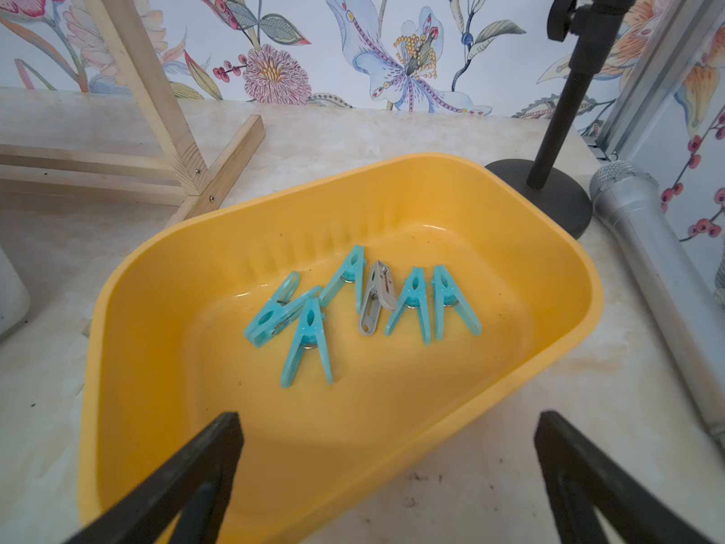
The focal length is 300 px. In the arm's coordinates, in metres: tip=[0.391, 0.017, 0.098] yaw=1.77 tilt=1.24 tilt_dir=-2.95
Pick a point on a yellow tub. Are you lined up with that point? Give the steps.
Yellow tub: pixel (505, 225)
Going straight down, the gripper lands at: (387, 451)
Error right in the image ~ 0.084 m
Error up in the image ~ 0.141 m
Image right, in the arm's axes = (cos(yaw), sin(yaw)) = (cos(1.77), sin(1.77)) = (-0.198, 0.980)
Image up, in the arm's axes = (-sin(yaw), cos(yaw)) = (-0.980, -0.198)
Move = error right * image right + error up * image up = 0.084 * (-0.198, 0.980) + 0.141 * (-0.980, -0.198) = (-0.155, 0.054) m
Target = tip + move = (0.391, 0.017) + (-0.155, 0.054) = (0.236, 0.071) m
Distance to move = sqrt((-0.155)**2 + 0.054**2) = 0.164 m
Lined up (within 0.02 m)? 0.164 >= 0.02, so no
